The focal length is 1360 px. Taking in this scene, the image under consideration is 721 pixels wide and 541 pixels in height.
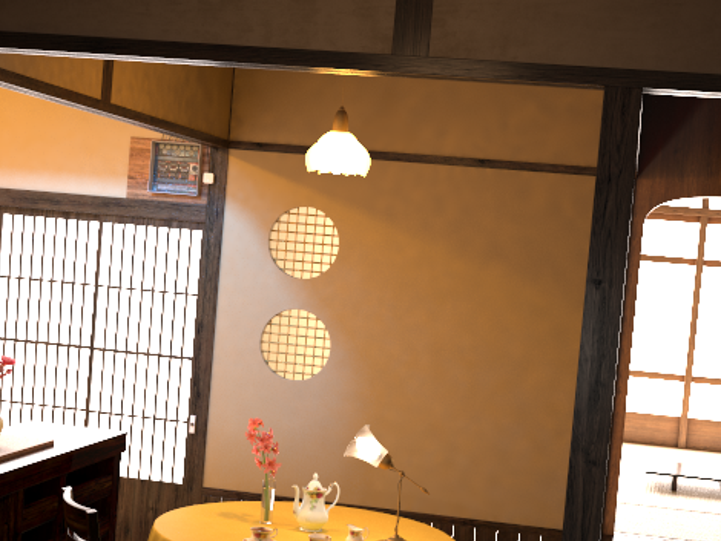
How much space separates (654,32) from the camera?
12.2 ft

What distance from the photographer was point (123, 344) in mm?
10038

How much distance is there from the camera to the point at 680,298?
51.5ft

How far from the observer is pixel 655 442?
11648 mm

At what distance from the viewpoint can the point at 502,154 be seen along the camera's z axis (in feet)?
25.2

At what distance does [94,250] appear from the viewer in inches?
403

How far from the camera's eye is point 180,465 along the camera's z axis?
9868 millimetres

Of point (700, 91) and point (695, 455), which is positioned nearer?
point (700, 91)

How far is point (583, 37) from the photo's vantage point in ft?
12.3

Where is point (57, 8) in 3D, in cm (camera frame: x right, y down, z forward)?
(-89, -77, 406)

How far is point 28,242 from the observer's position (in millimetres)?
10423

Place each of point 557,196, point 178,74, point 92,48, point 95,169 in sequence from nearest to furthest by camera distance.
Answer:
point 92,48 < point 178,74 < point 557,196 < point 95,169

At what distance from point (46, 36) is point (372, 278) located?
13.0 ft

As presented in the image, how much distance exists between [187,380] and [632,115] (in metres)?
6.57

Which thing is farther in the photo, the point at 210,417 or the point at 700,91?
the point at 210,417

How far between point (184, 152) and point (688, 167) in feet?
9.48

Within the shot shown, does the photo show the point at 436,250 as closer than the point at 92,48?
No

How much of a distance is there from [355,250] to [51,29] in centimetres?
393

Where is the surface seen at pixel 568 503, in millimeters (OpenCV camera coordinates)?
(581, 651, 3765)

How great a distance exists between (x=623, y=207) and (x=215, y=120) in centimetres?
434

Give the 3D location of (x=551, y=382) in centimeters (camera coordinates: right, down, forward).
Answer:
(108, 63, 764)

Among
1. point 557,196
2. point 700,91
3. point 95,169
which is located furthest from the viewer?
point 95,169

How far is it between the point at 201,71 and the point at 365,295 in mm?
1565
